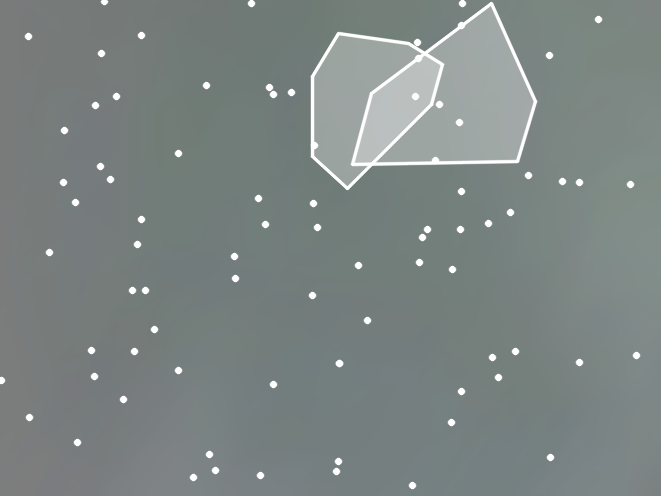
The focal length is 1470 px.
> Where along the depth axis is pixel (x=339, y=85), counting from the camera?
28.2 centimeters.
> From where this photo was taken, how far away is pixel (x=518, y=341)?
26.5 centimeters.
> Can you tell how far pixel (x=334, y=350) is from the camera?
27.4 centimeters.
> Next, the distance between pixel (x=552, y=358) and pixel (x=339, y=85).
6.7 centimeters.
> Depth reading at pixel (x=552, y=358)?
26.3 centimeters.
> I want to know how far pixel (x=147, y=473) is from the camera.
27.9 centimeters.
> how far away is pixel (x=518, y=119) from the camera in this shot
27.2 centimeters.
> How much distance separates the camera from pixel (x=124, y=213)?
28.9 centimeters.
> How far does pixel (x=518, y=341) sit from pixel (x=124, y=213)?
8.1 centimeters.
